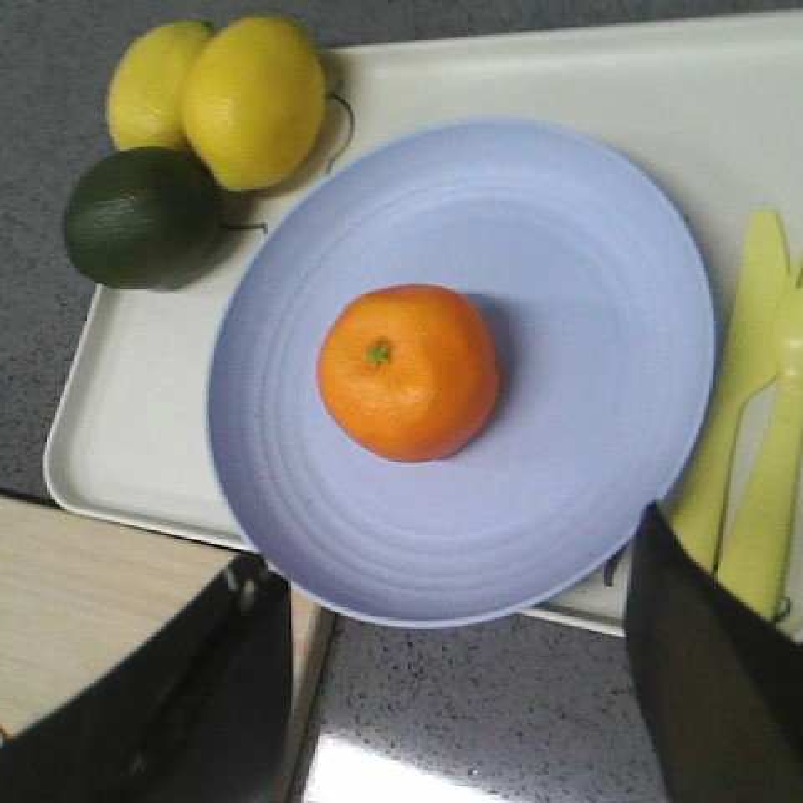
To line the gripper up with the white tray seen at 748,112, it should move 13.1 cm right and 5.4 cm up.
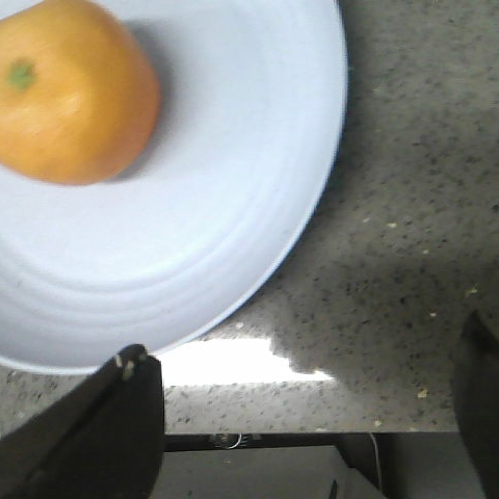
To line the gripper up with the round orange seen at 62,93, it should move 8.9 cm left and 5.4 cm up.
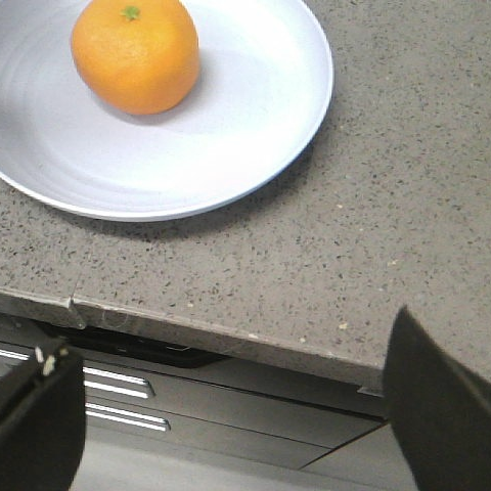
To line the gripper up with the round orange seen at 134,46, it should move 5.1 cm left and 6.9 cm up.
